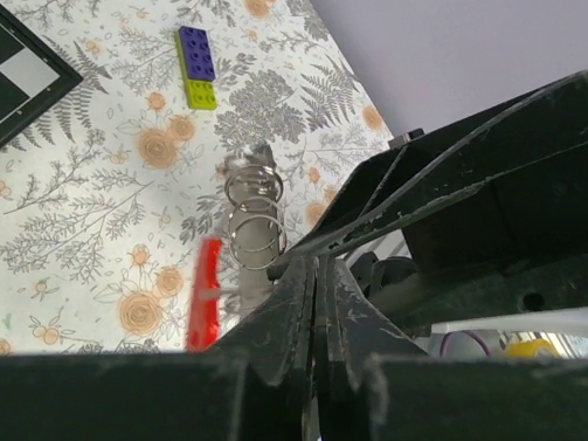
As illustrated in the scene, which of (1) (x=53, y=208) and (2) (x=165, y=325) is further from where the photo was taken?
(2) (x=165, y=325)

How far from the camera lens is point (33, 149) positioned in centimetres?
46.5

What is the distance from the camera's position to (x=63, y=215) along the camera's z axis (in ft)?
1.531

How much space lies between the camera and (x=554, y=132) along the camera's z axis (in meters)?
0.153

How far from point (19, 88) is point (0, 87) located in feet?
0.047

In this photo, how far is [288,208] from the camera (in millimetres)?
624

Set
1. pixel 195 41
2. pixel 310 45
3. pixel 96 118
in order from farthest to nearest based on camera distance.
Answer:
pixel 310 45 > pixel 195 41 > pixel 96 118

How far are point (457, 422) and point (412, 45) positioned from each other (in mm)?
763

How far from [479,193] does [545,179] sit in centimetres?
2.3

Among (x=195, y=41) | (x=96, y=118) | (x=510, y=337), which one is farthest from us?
(x=510, y=337)

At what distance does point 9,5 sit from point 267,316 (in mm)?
522

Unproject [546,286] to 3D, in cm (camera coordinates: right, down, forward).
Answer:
(8.6, 2.2, 16.5)

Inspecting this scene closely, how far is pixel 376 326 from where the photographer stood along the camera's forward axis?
0.295 ft

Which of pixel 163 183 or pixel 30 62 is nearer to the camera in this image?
pixel 30 62

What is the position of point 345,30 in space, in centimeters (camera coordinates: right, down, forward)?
(8.1, -29.7, 77.5)

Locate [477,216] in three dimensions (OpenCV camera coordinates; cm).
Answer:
(6.9, -0.1, 18.3)

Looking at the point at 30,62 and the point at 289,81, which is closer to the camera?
the point at 30,62

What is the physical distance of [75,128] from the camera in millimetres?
493

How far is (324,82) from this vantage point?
730mm

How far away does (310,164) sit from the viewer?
26.33 inches

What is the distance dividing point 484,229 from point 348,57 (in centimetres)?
66.6

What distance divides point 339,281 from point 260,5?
657mm

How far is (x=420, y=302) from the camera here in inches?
6.76
